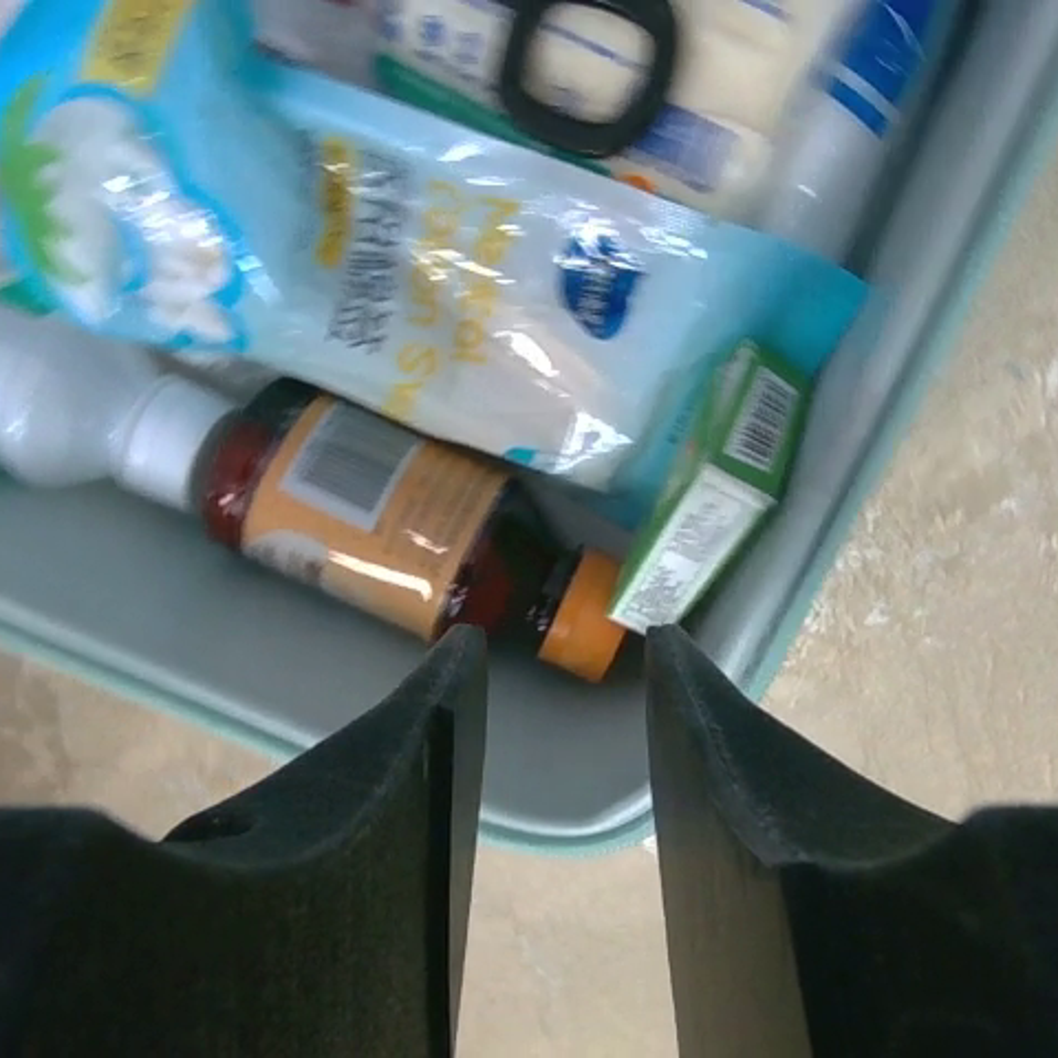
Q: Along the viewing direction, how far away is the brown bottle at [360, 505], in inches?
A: 8
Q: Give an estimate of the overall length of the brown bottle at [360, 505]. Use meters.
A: 0.10
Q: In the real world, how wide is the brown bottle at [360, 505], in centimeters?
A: 4
